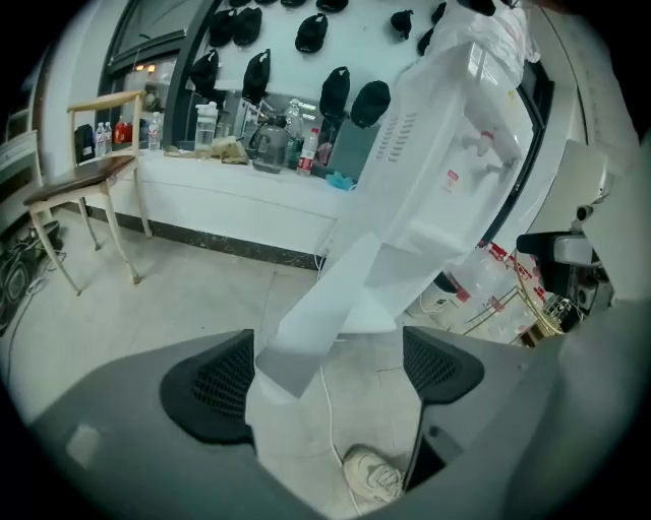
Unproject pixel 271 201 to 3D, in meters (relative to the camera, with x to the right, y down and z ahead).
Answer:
(-0.212, -0.203, 0.529)

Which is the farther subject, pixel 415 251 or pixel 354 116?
pixel 354 116

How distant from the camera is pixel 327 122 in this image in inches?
25.96

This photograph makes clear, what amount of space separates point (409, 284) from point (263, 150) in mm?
728

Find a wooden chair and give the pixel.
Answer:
[91, 172]

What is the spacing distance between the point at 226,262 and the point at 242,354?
2.208ft

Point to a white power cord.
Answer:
(331, 426)

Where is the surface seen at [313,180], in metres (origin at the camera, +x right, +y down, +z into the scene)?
(-0.066, -0.346, 0.650)

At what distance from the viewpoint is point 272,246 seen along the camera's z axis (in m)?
0.642

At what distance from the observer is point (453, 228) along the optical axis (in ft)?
1.008

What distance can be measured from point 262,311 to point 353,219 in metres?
0.435

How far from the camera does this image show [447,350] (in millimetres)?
49

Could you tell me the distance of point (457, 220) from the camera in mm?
297

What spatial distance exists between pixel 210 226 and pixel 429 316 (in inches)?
47.11

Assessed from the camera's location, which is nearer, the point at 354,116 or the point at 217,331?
the point at 217,331

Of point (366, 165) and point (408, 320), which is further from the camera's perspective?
point (408, 320)

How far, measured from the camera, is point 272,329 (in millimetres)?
460

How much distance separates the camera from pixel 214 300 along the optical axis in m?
0.457

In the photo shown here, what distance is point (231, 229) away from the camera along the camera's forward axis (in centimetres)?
57.2
